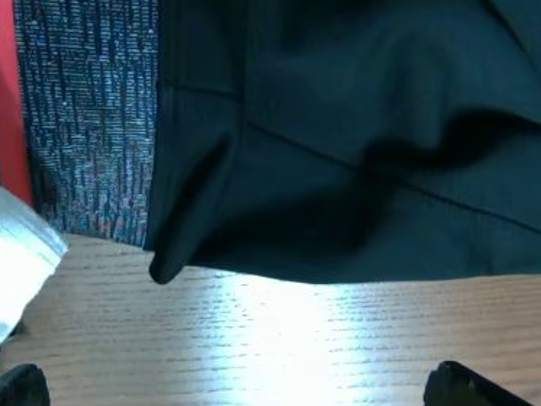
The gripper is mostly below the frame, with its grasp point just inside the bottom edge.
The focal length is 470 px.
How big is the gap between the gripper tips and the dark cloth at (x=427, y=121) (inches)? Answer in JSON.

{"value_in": 5.4}

